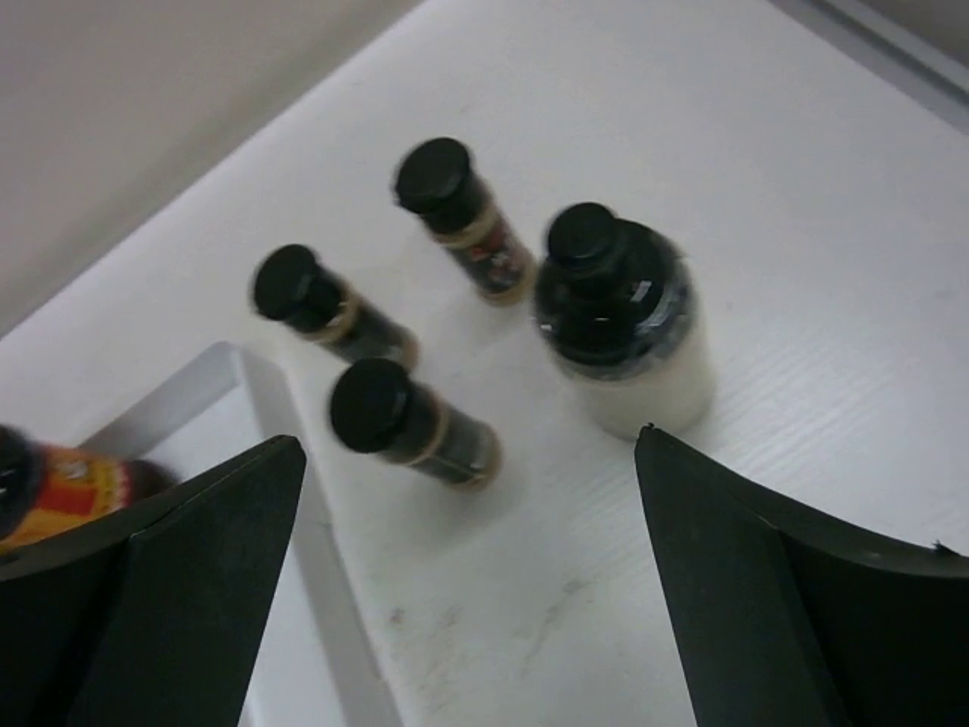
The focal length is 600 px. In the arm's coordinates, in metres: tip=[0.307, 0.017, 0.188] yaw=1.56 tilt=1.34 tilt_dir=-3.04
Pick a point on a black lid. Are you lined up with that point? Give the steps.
Black lid: pixel (439, 188)
Going straight down, the gripper lands at: (622, 541)
Gap right in the image ≈ -0.042 m
Gap up in the image ≈ 0.143 m
Image right, in the arm's axes = (cos(yaw), sin(yaw)) = (cos(1.56), sin(1.56)) = (0.011, 1.000)
Image up, in the arm's axes = (-sin(yaw), cos(yaw)) = (-1.000, 0.011)
Move = gap right × image right + gap up × image up = -0.042 × (0.011, 1.000) + 0.143 × (-1.000, 0.011) = (-0.143, -0.040) m
Target = tip + move = (0.307, 0.017) + (-0.143, -0.040) = (0.164, -0.023) m
Distance to move = √((-0.143)² + (-0.040)²) = 0.148 m
Lined up (within 0.02 m)? 0.148 ≥ 0.02, so no
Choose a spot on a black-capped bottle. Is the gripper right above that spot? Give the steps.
Black-capped bottle: pixel (297, 294)
Going straight down, the gripper lands at: (622, 541)
Gap right in the image ≈ -0.116 m
Gap up in the image ≈ 0.106 m
Image right, in the arm's axes = (cos(yaw), sin(yaw)) = (cos(1.56), sin(1.56)) = (0.011, 1.000)
Image up, in the arm's axes = (-sin(yaw), cos(yaw)) = (-1.000, 0.011)
Move = gap right × image right + gap up × image up = -0.116 × (0.011, 1.000) + 0.106 × (-1.000, 0.011) = (-0.107, -0.115) m
Target = tip + move = (0.307, 0.017) + (-0.107, -0.115) = (0.200, -0.098) m
Distance to move = √((-0.107)² + (-0.115)²) = 0.157 m
Lined up (within 0.02 m)? 0.157 ≥ 0.02, so no
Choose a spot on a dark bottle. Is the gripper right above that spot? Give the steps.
Dark bottle: pixel (385, 415)
Going straight down, the gripper lands at: (622, 541)
Gap right in the image ≈ -0.065 m
Gap up in the image ≈ 0.038 m
Image right, in the arm's axes = (cos(yaw), sin(yaw)) = (cos(1.56), sin(1.56)) = (0.011, 1.000)
Image up, in the arm's axes = (-sin(yaw), cos(yaw)) = (-1.000, 0.011)
Move = gap right × image right + gap up × image up = -0.065 × (0.011, 1.000) + 0.038 × (-1.000, 0.011) = (-0.039, -0.065) m
Target = tip + move = (0.307, 0.017) + (-0.039, -0.065) = (0.268, -0.048) m
Distance to move = √((-0.039)² + (-0.065)²) = 0.076 m
Lined up (within 0.02 m)? 0.076 ≥ 0.02, so no
